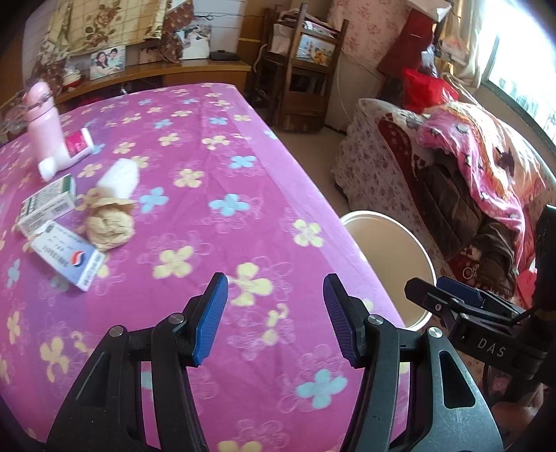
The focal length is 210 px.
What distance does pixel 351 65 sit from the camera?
112.2 centimetres

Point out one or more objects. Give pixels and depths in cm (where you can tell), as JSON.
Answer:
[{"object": "blue-and-white carton", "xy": [68, 256]}, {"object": "worktop", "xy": [243, 146], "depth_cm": 33.0}, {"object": "magenta label", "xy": [70, 150]}, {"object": "green-and-white carton", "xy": [47, 205]}, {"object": "crumpled tan paper ball", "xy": [109, 226], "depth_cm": 15.5}, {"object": "pink bottle", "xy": [43, 118]}]

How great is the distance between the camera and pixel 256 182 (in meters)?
0.279

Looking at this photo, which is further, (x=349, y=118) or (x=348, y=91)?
(x=349, y=118)

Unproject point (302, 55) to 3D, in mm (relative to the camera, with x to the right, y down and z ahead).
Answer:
(165, -1065, 1005)

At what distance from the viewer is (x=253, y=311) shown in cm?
17.4

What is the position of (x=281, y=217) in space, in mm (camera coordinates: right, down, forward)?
(7, -12, 248)

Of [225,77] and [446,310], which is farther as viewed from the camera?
[225,77]

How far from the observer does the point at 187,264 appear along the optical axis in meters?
0.186

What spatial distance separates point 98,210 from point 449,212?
73.5 centimetres

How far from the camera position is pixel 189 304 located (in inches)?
3.44

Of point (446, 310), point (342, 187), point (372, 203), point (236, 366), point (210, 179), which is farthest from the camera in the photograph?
point (342, 187)

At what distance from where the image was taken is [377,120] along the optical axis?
0.656 metres

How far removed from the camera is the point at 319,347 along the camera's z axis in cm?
16.3

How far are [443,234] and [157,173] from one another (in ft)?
2.262

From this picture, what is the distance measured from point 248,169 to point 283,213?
0.295 ft

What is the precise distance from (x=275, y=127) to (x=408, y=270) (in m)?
1.256

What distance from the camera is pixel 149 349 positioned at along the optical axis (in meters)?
0.062
